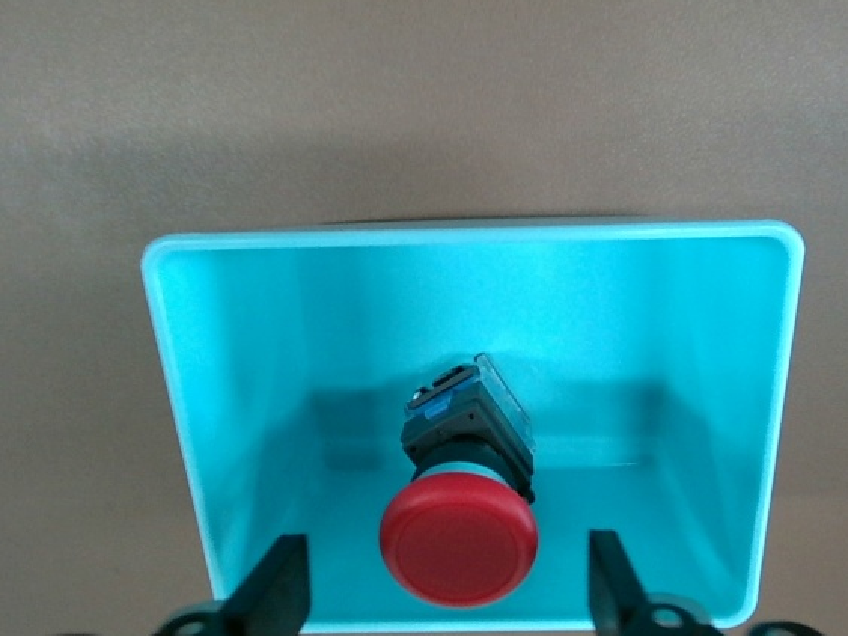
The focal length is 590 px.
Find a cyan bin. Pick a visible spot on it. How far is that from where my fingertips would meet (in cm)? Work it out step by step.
Where the fingertips would meet: pixel (450, 554), depth ≈ 16.4 cm
Cyan bin: pixel (469, 237), depth ≈ 12.4 cm
Ahead = object depth − fingertip depth = 12.4 − 16.4 = -4.0 cm
Right of the fingertips ≈ 0.7 cm
Down from the fingertips ≈ -8.3 cm
Distance = √(ahead² + right² + down²) = √((-4.0)² + 0.7² + (-8.3)²) = 9.2 cm
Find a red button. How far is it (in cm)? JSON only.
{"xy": [460, 544], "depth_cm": 13.6}
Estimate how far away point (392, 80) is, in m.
0.18
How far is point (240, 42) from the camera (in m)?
0.17
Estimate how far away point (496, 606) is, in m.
0.16
